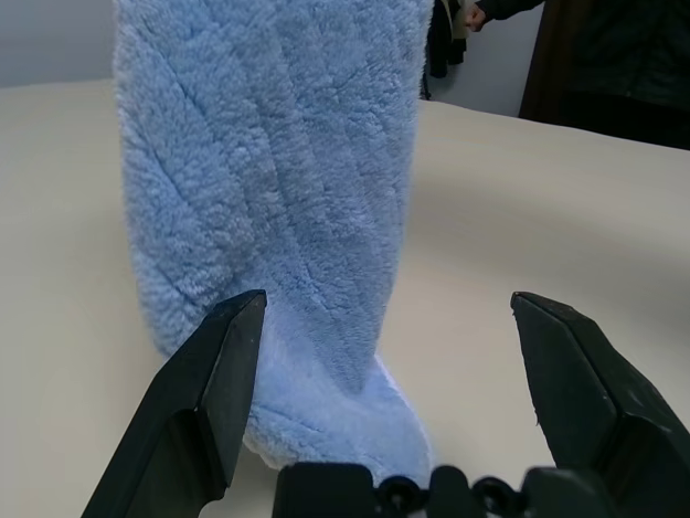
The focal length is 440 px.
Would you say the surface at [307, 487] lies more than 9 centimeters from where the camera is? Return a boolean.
False
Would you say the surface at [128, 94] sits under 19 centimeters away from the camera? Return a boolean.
True
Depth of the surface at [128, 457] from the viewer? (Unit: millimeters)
Roughly 64 millimeters.
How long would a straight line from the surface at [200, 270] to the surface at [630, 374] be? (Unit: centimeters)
Roughly 9.8 centimeters.
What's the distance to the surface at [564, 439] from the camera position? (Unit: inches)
Roughly 3.4 inches.
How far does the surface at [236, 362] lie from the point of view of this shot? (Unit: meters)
Roughly 0.095 meters.
